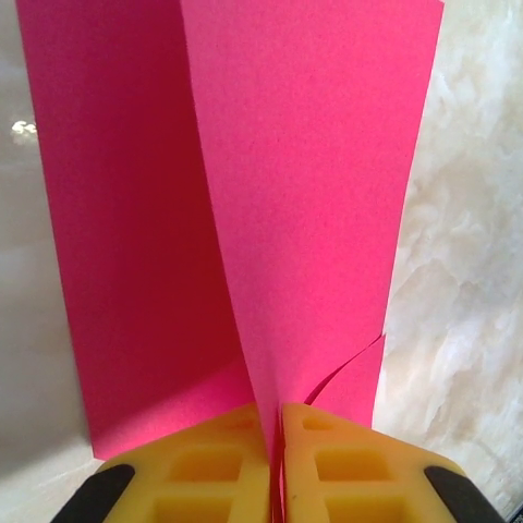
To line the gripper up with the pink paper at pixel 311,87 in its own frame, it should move 0.3 inches to the right and 2.6 inches up.
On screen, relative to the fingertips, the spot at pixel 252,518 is lower.
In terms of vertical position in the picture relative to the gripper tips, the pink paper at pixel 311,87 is further up.
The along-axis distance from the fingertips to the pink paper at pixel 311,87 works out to 1.4 inches.
